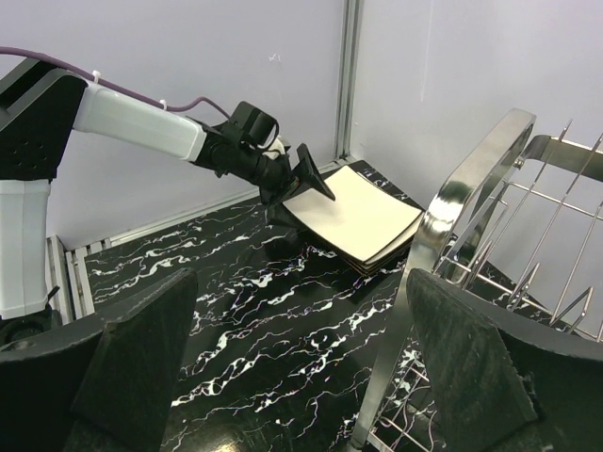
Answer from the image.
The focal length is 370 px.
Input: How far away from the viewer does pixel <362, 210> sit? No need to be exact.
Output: 77 cm
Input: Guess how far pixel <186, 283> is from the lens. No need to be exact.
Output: 14 cm
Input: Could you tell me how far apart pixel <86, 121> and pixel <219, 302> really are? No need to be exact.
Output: 37 cm
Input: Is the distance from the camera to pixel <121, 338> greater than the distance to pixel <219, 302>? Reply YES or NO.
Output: NO
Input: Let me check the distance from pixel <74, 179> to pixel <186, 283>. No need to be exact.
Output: 74 cm
